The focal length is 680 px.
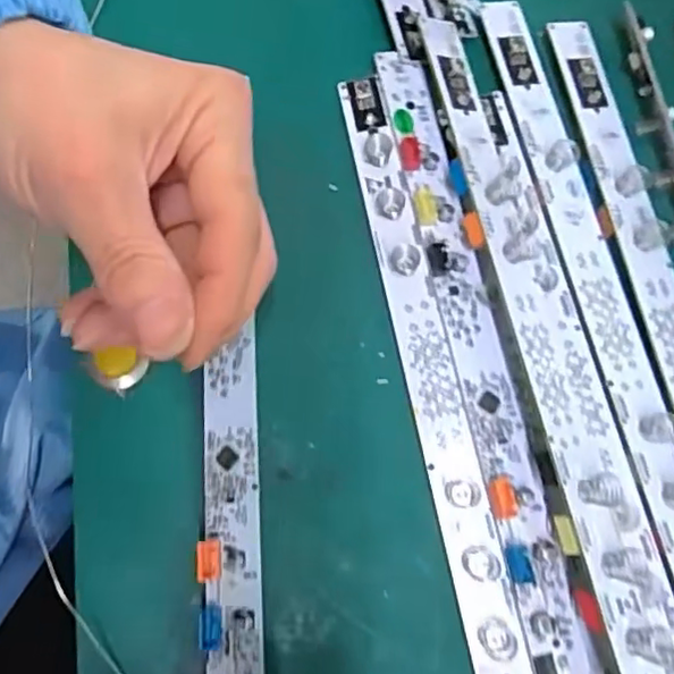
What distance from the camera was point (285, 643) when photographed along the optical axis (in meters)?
0.257

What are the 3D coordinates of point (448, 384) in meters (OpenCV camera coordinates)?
(0.043, 0.017, 0.275)

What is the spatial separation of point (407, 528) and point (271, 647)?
0.066 meters

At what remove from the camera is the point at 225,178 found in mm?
187

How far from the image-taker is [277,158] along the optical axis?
0.306m

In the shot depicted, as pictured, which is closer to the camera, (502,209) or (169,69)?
(169,69)

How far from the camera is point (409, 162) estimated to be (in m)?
0.290

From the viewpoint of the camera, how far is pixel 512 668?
25.3 centimetres

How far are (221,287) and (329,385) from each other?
0.104 m

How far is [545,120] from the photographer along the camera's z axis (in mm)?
304

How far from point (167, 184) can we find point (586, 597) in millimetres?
200

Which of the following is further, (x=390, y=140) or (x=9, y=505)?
(x=9, y=505)

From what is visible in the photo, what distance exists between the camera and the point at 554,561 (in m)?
0.260

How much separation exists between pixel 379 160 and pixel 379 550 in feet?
0.521

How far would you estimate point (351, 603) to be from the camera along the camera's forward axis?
0.262 metres

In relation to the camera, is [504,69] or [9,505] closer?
[504,69]

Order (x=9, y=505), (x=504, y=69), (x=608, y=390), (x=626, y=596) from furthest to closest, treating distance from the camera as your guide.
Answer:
(x=9, y=505), (x=504, y=69), (x=608, y=390), (x=626, y=596)

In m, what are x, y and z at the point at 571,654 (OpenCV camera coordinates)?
(0.081, 0.110, 0.255)

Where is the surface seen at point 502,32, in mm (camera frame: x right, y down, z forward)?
(76, -143, 315)

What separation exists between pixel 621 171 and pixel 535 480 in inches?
5.45

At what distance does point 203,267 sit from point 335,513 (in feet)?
0.408

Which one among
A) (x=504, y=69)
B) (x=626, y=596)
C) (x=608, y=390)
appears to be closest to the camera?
(x=626, y=596)

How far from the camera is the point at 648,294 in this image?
0.957 feet
